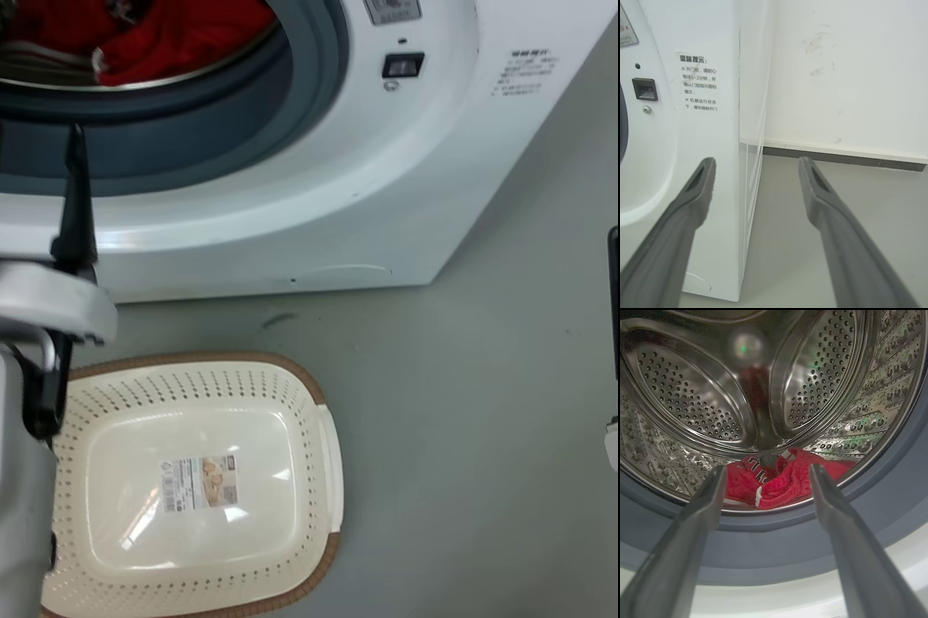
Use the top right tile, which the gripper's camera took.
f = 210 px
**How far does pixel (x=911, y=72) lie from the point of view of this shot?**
71.1 centimetres.

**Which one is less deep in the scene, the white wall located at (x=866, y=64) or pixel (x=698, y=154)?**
Pixel (x=698, y=154).

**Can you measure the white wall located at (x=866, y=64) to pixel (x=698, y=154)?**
68.7 centimetres.

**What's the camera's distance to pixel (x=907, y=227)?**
69.2 centimetres.

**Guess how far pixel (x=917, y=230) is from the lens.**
68.6 centimetres.

